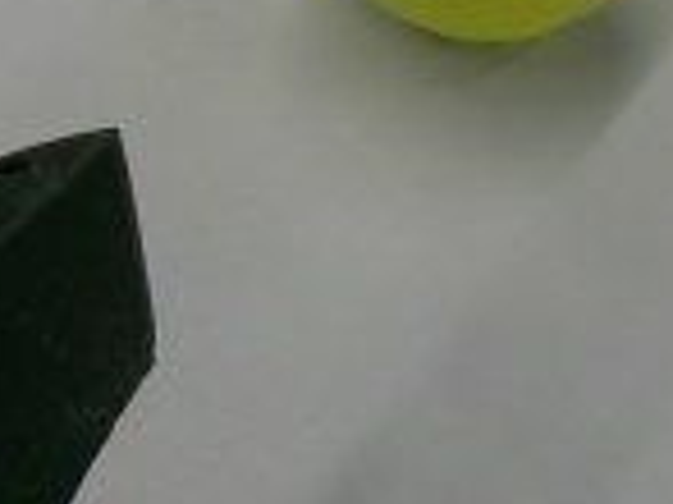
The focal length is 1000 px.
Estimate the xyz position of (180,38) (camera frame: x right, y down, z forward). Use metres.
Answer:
(-0.029, -0.041, 0.203)

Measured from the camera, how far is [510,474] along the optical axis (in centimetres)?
15.5

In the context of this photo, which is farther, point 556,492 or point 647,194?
point 647,194

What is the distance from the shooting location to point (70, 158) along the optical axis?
0.291 ft

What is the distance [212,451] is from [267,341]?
0.020 metres

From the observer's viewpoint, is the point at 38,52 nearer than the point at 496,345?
No

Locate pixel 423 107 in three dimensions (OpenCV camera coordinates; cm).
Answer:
(1.7, -2.8, 19.2)

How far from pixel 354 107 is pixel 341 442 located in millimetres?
67

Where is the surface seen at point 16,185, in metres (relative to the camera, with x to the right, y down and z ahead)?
(-0.025, -0.005, 0.086)

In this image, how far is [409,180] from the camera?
0.184 metres

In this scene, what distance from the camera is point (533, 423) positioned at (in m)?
0.159

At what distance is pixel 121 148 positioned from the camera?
0.093 m

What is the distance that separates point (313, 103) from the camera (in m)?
0.194

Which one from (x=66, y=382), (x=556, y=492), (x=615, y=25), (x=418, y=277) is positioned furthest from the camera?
(x=615, y=25)

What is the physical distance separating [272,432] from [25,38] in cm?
9.5

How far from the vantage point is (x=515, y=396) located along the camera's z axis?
161mm

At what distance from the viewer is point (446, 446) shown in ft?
0.518

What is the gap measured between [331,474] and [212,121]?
0.236ft

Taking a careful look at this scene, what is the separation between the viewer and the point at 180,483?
0.158 m

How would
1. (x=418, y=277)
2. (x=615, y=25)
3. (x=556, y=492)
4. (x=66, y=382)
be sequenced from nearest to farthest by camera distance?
(x=66, y=382)
(x=556, y=492)
(x=418, y=277)
(x=615, y=25)

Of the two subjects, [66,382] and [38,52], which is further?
[38,52]

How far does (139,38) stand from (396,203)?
0.062 metres
